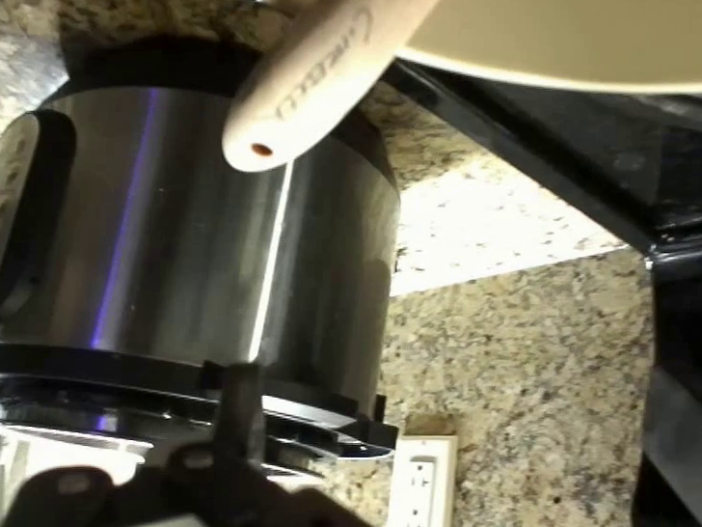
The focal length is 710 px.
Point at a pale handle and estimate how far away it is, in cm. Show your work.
Location: (315, 74)
Endpoints: (291, 23), (369, 88)
Size in the image = sqrt((369 - 291)**2 + (88 - 23)**2) = 102 px
Actual size ~ 2.1 cm
Depth = focal length * actual size / size in the image = 710 * 2.1 / 102 = 14.6 cm
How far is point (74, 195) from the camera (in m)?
0.341
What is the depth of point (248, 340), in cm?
32.9
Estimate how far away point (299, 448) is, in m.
0.361
